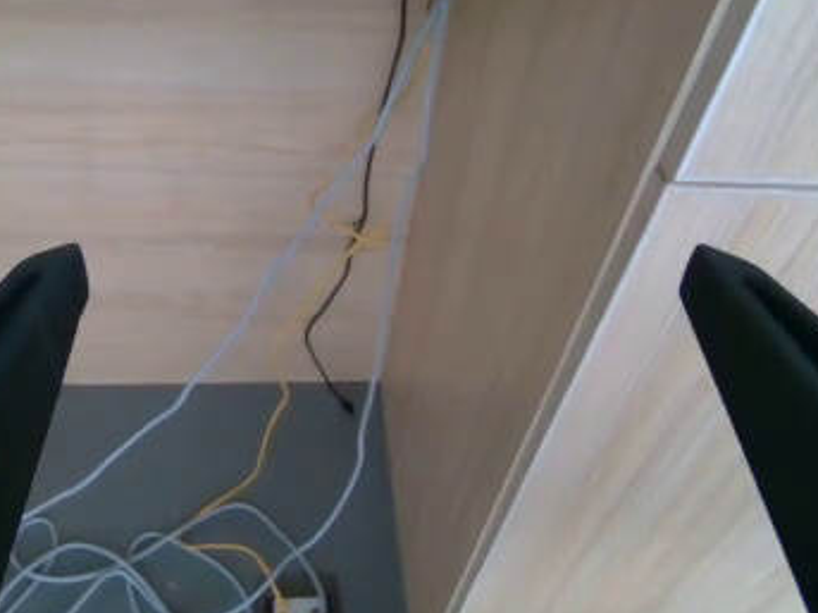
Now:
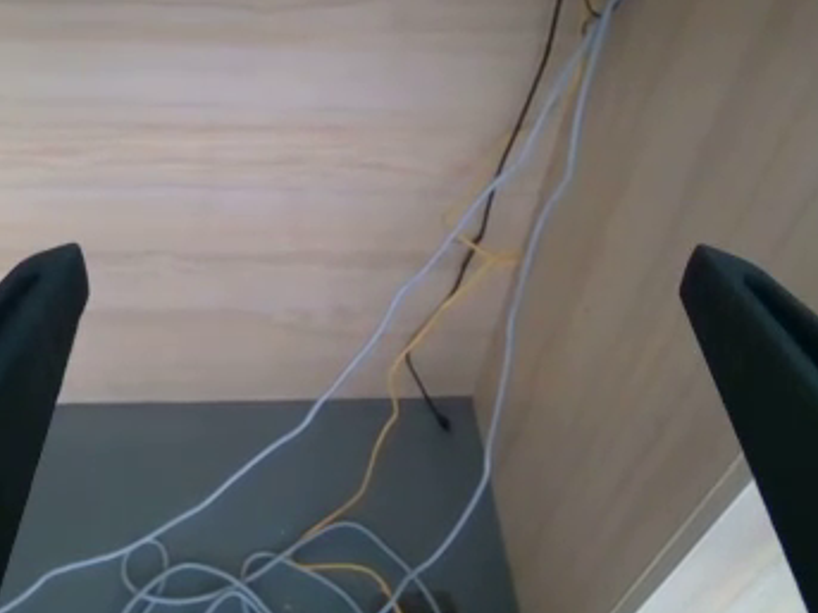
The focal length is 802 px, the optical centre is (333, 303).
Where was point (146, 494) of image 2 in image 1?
[41, 474]
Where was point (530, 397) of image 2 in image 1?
[411, 379]
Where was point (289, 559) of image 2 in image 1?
[177, 539]
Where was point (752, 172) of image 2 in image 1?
[539, 142]
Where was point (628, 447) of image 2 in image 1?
[468, 424]
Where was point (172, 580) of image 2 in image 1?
[59, 559]
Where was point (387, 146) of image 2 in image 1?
[258, 126]
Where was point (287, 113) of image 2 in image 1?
[152, 91]
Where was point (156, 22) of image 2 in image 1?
out of view
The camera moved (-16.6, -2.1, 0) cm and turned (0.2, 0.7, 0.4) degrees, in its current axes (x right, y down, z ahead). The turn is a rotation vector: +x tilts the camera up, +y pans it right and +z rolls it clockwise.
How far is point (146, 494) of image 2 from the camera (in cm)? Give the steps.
Match in image 1: (41, 474)
Lens distortion: small
With the camera's turn undone = (41, 474) rotated by (-0.2, -0.7, -0.4) degrees = (31, 480)
Disparity in x = 31 − 146 = -115 px
Pixels from centre = 31 − 333 = -302 px
Depth = (focal length × move right − pixels from centre × move ahead) ÷ disparity = (802 × (-16.6) − (-302) × 0) ÷ (-115) = (-13313.2 − 0) ÷ (-115) = -13313.2 ÷ (-115) = 115.8 cm
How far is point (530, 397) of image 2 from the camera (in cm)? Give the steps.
Match in image 1: (411, 379)
Lens distortion: small
With the camera's turn undone = (411, 379) rotated by (-0.2, -0.7, -0.4) degrees = (402, 381)
Disparity in x = 402 − 530 = -128 px
Pixels from centre = 402 − 333 = 69 px
Depth = (focal length × move right − pixels from centre × move ahead) ÷ disparity = (802 × (-16.6) − 69 × 0) ÷ (-128) = (-13313.2 − 0) ÷ (-128) = -13313.2 ÷ (-128) = 104.0 cm
